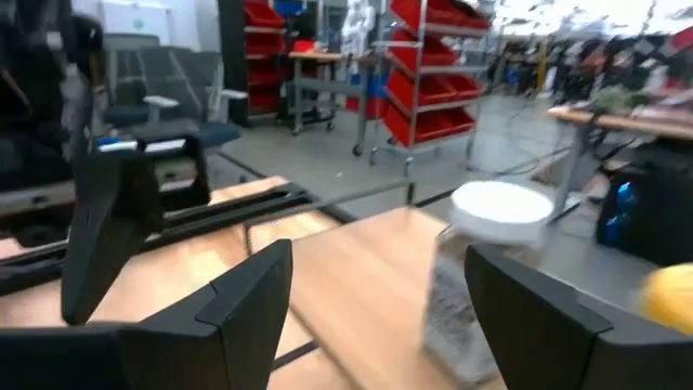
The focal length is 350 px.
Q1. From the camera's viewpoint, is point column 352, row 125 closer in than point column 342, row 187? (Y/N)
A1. N

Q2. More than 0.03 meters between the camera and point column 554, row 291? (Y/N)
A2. Y

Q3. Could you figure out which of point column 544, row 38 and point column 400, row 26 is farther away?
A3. point column 544, row 38

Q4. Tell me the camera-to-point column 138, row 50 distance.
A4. approximately 2.58 meters

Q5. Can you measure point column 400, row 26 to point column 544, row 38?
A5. approximately 2.88 meters

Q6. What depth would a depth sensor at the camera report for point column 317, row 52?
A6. approximately 3.73 meters

